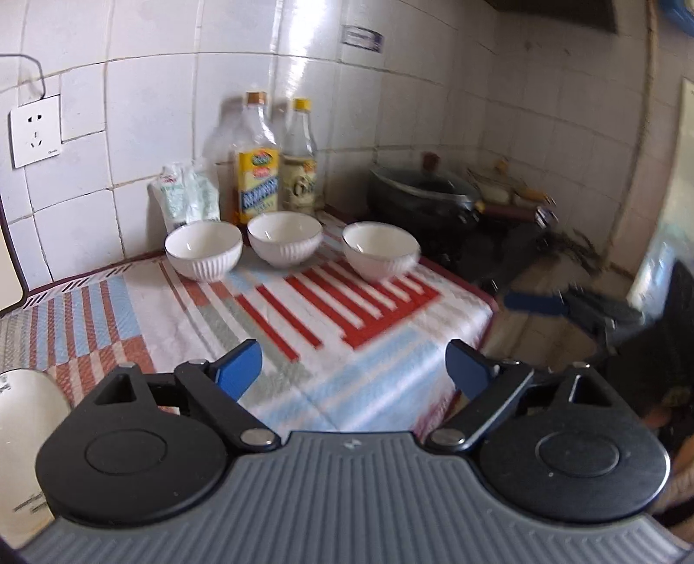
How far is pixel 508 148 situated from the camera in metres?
1.044

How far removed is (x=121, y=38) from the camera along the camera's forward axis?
286 mm

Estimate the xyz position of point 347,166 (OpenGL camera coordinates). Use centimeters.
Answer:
(-0.7, 23.8, -73.1)

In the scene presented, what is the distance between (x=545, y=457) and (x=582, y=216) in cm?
116.5

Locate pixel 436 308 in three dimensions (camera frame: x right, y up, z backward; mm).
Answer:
(122, -57, -448)

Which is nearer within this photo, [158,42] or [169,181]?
[158,42]

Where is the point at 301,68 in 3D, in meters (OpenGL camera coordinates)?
(-0.093, 0.380, -0.527)

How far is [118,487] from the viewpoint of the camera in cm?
3.7

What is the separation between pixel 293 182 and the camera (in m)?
0.576

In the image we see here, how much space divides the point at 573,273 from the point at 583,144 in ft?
1.460

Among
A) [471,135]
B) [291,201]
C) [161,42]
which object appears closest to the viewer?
[161,42]

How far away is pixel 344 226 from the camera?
0.652 meters

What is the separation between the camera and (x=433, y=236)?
2.084 feet

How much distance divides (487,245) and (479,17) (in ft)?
2.579

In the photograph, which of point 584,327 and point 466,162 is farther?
point 466,162

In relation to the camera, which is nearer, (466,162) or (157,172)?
(157,172)

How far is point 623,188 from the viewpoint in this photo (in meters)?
0.759

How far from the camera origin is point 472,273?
67.3cm

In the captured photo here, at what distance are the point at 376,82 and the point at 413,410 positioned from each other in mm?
676

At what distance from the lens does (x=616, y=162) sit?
0.752 meters

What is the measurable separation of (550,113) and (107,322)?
1303 millimetres

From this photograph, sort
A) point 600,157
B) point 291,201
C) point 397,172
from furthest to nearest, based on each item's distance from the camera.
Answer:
point 600,157, point 397,172, point 291,201

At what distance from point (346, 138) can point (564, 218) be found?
0.820 m
